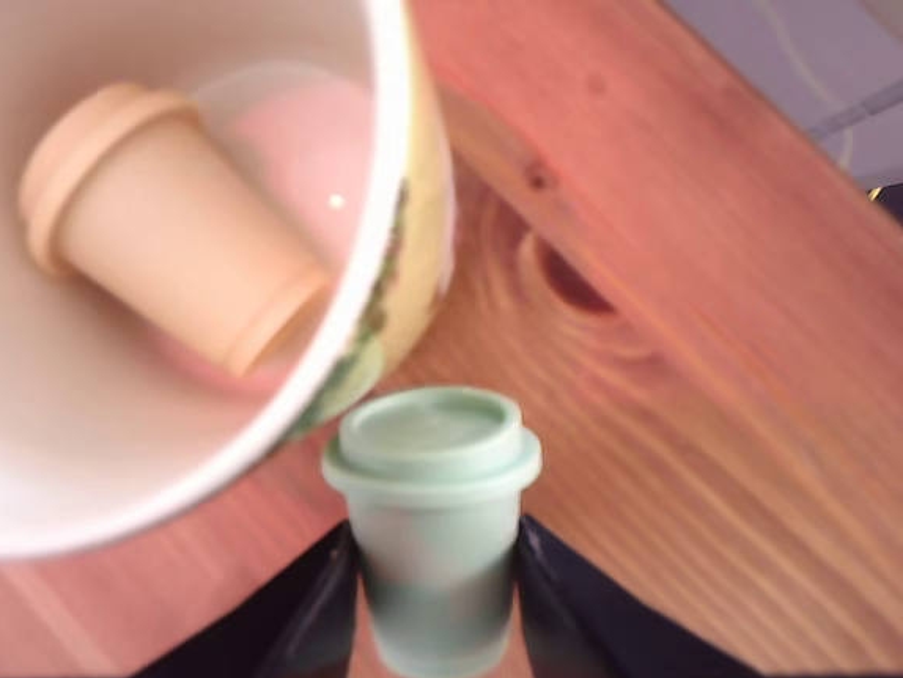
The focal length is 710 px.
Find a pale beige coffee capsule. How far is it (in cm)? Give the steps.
Location: (132, 200)
Edge pixels: (103, 287), (238, 176)
Apparent span = √((238 - 103)² + (287 - 176)²) = 175 px
Physical span ≈ 2.9 cm
Depth = focal length · physical span / apparent span = 710 · 2.9 / 175 = 11.8 cm
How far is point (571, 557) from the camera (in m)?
0.109
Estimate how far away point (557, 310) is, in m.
0.134
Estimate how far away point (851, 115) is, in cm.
12.4
